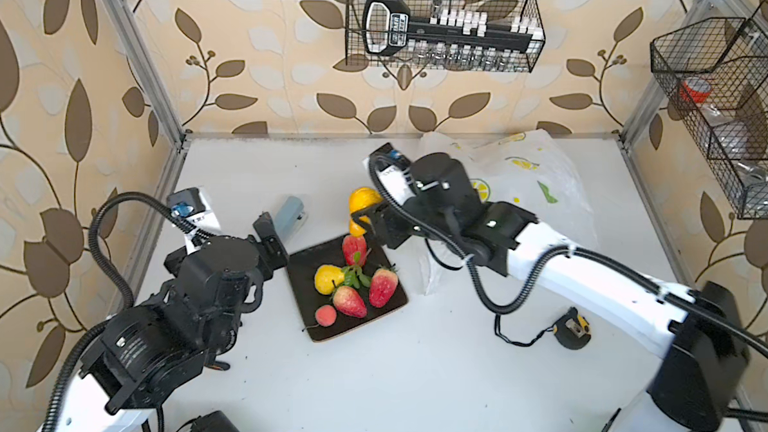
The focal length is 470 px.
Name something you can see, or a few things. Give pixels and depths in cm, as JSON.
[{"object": "pink fake peach", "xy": [326, 315], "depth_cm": 88.6}, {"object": "red cap plastic bottle", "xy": [725, 129], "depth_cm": 71.3}, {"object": "black tool set in basket", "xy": [389, 29], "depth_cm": 86.1}]
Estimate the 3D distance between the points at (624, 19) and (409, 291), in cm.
73.1
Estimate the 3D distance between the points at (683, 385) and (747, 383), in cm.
61.7
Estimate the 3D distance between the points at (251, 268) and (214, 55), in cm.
77.1
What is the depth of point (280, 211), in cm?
100.6
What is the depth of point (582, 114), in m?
1.21
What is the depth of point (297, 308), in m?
0.92
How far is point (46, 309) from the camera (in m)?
0.80
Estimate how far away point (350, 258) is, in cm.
94.8
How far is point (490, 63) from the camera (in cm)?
89.8
